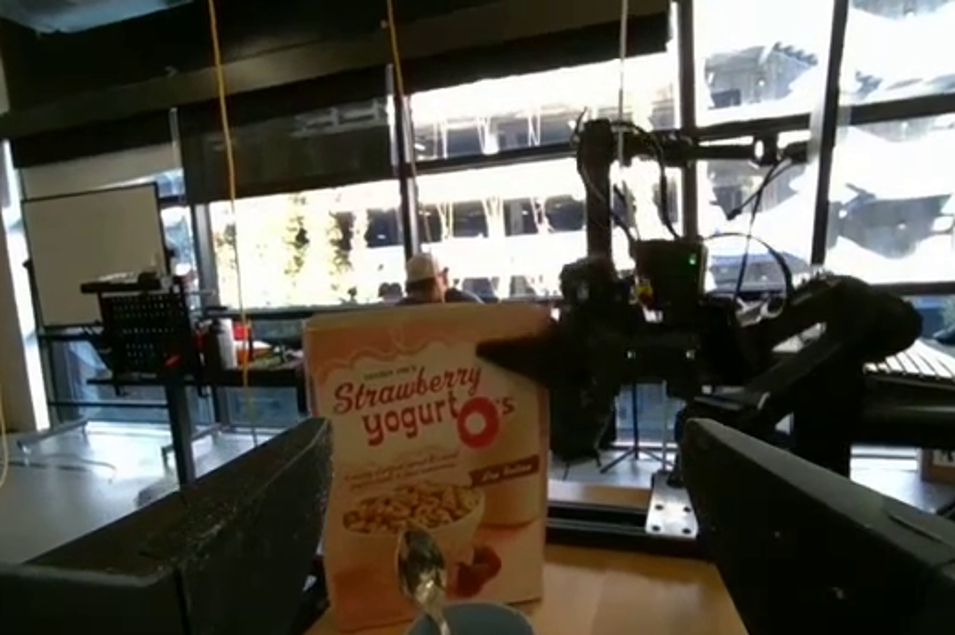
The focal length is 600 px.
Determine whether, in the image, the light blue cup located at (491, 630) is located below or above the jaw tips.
Below
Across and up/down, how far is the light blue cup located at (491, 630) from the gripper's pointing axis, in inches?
0.6 in to the right / 9.7 in down
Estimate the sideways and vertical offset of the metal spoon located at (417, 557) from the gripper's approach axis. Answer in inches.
1.2 in to the left / 8.0 in down
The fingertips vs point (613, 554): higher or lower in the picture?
Higher
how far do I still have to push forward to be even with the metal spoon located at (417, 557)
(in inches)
Approximately 8.1 in
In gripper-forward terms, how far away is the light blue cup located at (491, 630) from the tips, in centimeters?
Approximately 19.0 cm
